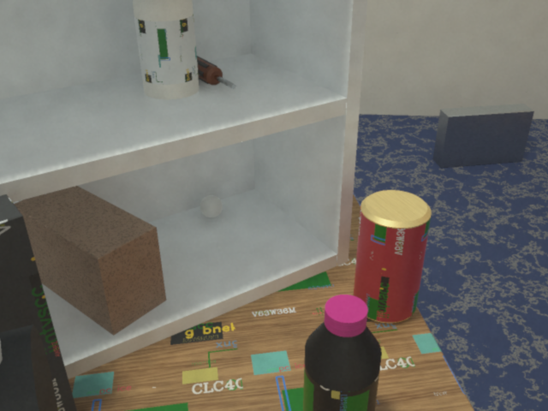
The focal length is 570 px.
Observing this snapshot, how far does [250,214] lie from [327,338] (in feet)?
1.112

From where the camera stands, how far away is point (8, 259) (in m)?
0.386

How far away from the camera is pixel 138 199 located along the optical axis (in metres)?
0.686

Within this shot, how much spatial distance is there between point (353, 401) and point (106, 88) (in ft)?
1.260

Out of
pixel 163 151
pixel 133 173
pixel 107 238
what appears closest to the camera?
pixel 163 151

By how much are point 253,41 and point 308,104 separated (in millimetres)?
173

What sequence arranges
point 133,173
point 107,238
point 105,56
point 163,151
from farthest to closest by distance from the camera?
point 133,173 > point 105,56 > point 107,238 > point 163,151

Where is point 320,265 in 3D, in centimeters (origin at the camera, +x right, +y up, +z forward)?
(5.3, -6.7, 63.8)

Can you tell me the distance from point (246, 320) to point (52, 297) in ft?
0.658

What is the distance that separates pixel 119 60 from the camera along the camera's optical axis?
59.9 centimetres

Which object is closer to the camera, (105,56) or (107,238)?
(107,238)

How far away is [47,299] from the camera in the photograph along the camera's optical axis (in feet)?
1.915

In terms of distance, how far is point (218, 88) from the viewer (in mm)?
575

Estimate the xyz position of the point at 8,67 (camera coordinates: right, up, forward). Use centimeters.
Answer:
(-25.3, 13.2, 54.5)

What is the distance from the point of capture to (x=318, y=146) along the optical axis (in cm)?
61.7

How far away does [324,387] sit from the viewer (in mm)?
404

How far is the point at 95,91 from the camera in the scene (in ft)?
1.873

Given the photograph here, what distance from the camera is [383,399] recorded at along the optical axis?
49.1 centimetres

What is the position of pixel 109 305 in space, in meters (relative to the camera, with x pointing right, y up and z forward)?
(-0.150, -0.091, 0.519)

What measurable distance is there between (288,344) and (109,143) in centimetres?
25.2

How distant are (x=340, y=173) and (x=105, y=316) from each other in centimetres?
27.2

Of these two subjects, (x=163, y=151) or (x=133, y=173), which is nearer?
(x=163, y=151)
